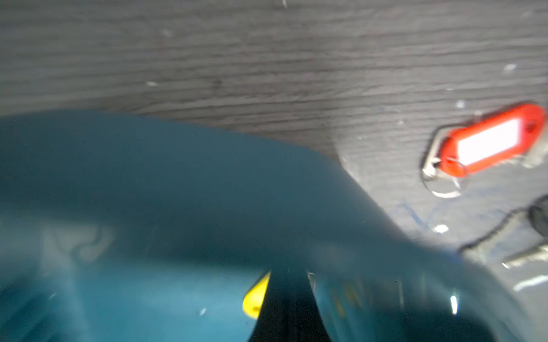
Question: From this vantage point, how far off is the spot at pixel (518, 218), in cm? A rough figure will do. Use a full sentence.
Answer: Along the camera's viewing axis, the spot at pixel (518, 218) is 11 cm out.

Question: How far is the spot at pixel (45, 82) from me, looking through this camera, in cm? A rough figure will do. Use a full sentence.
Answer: The spot at pixel (45, 82) lies at roughly 7 cm from the camera.

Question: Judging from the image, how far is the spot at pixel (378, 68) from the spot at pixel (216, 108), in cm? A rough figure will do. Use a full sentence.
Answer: The vector from the spot at pixel (378, 68) to the spot at pixel (216, 108) has a length of 6 cm.

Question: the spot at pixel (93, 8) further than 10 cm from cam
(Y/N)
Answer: N

